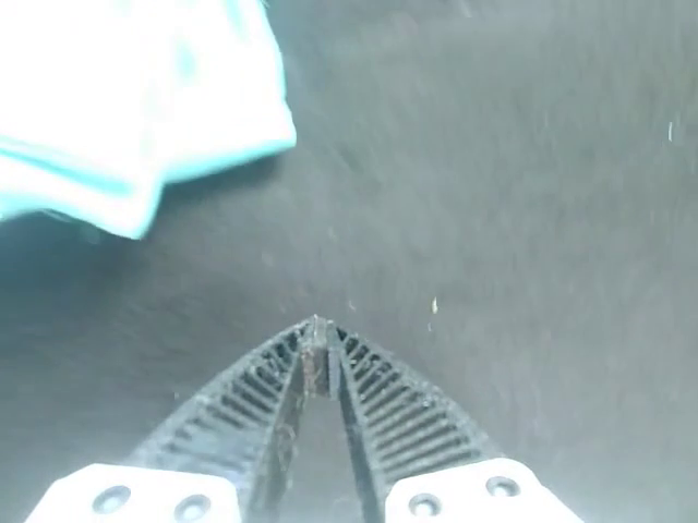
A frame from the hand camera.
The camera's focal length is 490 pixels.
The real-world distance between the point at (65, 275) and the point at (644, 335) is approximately 20.5 cm.
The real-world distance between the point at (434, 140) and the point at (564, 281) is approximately 7.0 cm.
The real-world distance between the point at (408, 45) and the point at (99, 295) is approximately 13.9 cm.
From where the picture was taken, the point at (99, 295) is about 16.7 cm away.
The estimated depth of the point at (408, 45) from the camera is 18.0 cm.
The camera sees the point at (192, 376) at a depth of 16.9 cm.
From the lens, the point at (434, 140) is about 17.9 cm away.
